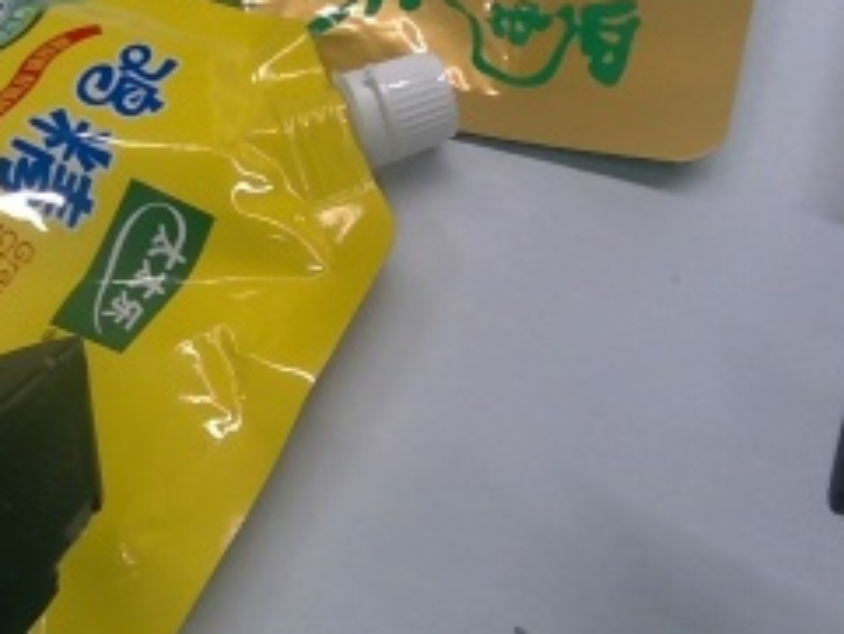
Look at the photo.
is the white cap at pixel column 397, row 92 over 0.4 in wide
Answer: Yes
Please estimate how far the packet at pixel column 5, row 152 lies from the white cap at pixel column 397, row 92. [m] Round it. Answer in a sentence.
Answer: A straight line from the packet at pixel column 5, row 152 to the white cap at pixel column 397, row 92 would be 0.08 m long.
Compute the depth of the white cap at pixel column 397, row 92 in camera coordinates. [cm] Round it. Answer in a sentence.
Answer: The white cap at pixel column 397, row 92 has a depth from the camera of 16 cm.
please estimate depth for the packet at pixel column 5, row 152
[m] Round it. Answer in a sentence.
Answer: The packet at pixel column 5, row 152 lies at roughly 0.15 m from the camera.
